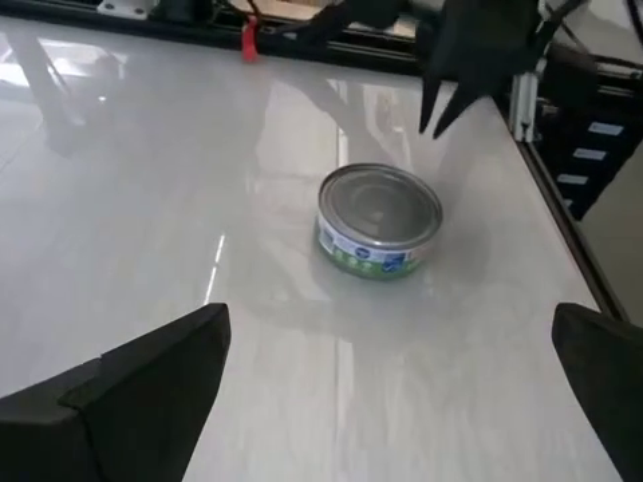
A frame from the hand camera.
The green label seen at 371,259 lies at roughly 27.7 cm from the camera.
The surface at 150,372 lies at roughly 7.5 cm from the camera.
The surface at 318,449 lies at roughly 21.3 cm from the camera.
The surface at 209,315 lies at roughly 9.8 cm from the camera.
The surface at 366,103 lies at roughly 45.5 cm from the camera.
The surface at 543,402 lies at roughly 24.2 cm from the camera.
